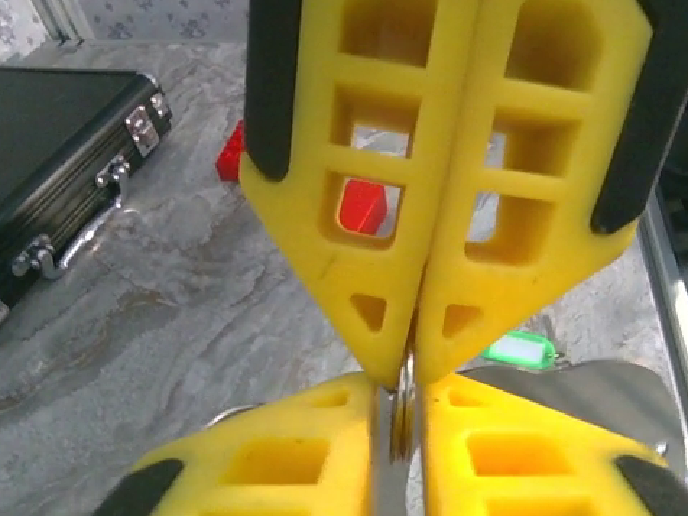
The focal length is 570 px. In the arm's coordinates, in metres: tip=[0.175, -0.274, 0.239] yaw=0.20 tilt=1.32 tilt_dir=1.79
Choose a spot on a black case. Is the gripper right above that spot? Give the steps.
Black case: at (19, 188)
Where the gripper would land: (395, 402)
Gap right in the image: about -0.287 m
Gap up in the image: about 0.261 m
Image right, in the arm's axes = (cos(yaw), sin(yaw)) = (cos(0.20), sin(0.20)) = (0.980, 0.199)
Image up, in the arm's axes = (-sin(yaw), cos(yaw)) = (-0.199, 0.980)
Move = gap right * image right + gap up * image up = -0.287 * (0.980, 0.199) + 0.261 * (-0.199, 0.980) = (-0.333, 0.199) m
New position = tip + move = (0.175, -0.274) + (-0.333, 0.199) = (-0.158, -0.075) m
Length of the move = sqrt((-0.333)^2 + 0.199^2) = 0.388 m
Lined up (within 0.02 m)? 0.388 >= 0.02, so no
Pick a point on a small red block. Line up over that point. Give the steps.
Small red block: at (229, 149)
Where the gripper would land: (395, 402)
Gap right in the image: about -0.166 m
Gap up in the image: about 0.355 m
Image right, in the arm's axes = (cos(yaw), sin(yaw)) = (cos(0.20), sin(0.20)) = (0.980, 0.199)
Image up, in the arm's axes = (-sin(yaw), cos(yaw)) = (-0.199, 0.980)
Move = gap right * image right + gap up * image up = -0.166 * (0.980, 0.199) + 0.355 * (-0.199, 0.980) = (-0.233, 0.315) m
New position = tip + move = (0.175, -0.274) + (-0.233, 0.315) = (-0.058, 0.041) m
Length of the move = sqrt((-0.233)^2 + 0.315^2) = 0.392 m
Lined up to begin with (within 0.02 m)? 0.392 >= 0.02, so no
